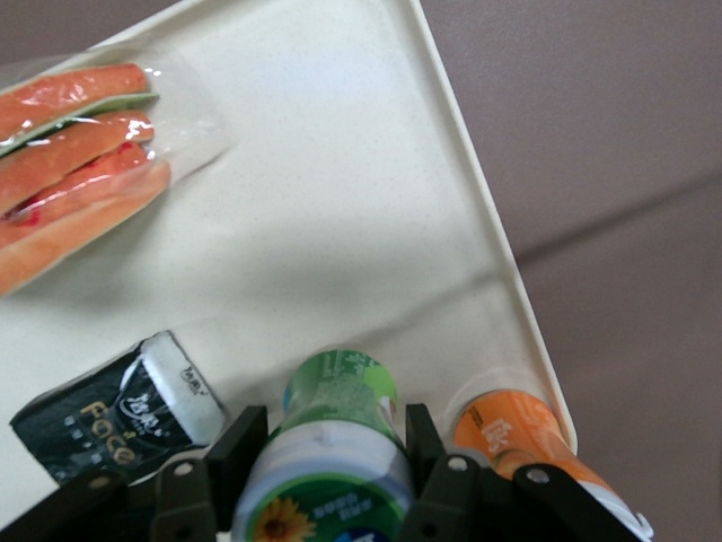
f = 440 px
Which is at less depth: the point at (650, 369) or the green gum at (335, 435)?
The green gum at (335, 435)
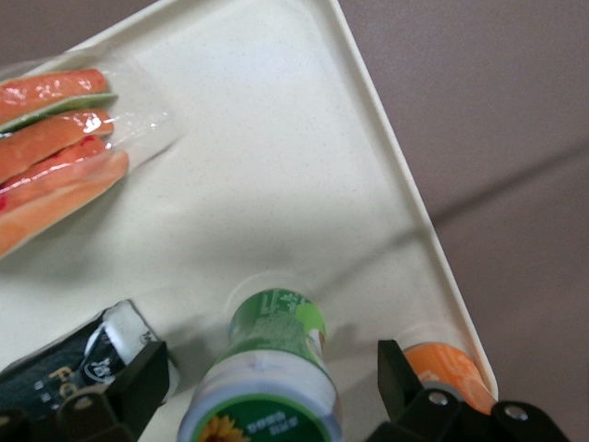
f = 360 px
Which is at less depth: the beige tray at (276, 166) or the green gum at (276, 359)?
The green gum
